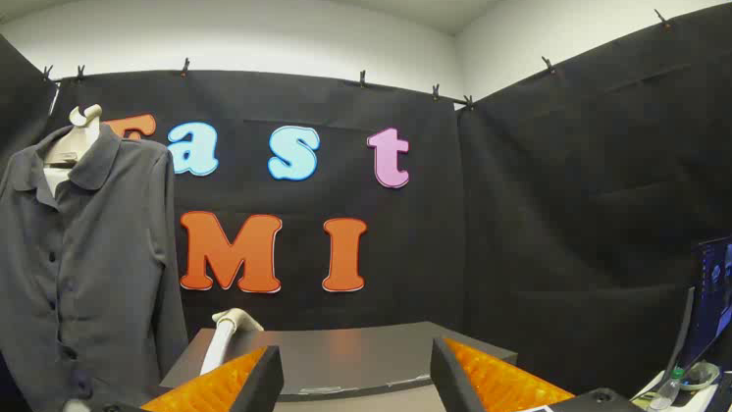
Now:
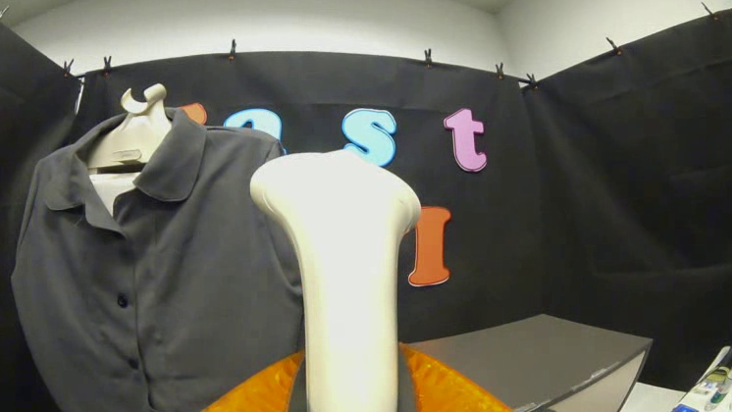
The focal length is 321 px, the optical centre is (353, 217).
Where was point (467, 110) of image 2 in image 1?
[393, 129]
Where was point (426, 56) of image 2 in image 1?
[360, 77]
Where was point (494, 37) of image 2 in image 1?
[447, 59]
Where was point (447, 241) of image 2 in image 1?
[362, 252]
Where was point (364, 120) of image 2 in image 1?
[290, 136]
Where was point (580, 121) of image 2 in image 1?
[506, 139]
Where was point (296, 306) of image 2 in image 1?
[158, 269]
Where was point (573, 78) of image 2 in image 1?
[506, 99]
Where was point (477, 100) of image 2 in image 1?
[405, 120]
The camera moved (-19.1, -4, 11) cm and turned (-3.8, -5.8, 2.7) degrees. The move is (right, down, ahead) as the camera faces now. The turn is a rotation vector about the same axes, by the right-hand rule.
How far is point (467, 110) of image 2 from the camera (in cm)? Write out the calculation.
Same point in image 1: (393, 129)
Lens distortion: too large to triangulate
Estimated depth ≈ 128.7 cm
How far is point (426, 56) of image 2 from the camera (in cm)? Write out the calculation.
Same point in image 1: (360, 77)
Lens distortion: too large to triangulate
Estimated depth ≈ 129.8 cm
